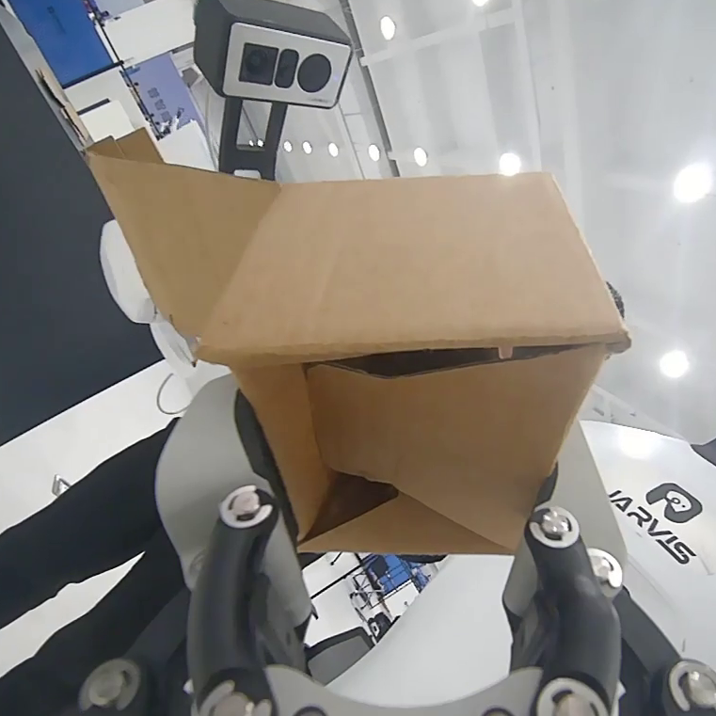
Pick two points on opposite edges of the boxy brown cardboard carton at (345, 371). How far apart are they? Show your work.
True span ≈ 10.4 cm
Opposite edges: (326, 549), (366, 181)
Apparent span = √((366 - 326)² + (549 - 181)²) = 370 px
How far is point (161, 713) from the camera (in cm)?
7.3
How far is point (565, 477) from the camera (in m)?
0.104
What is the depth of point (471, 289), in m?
0.087
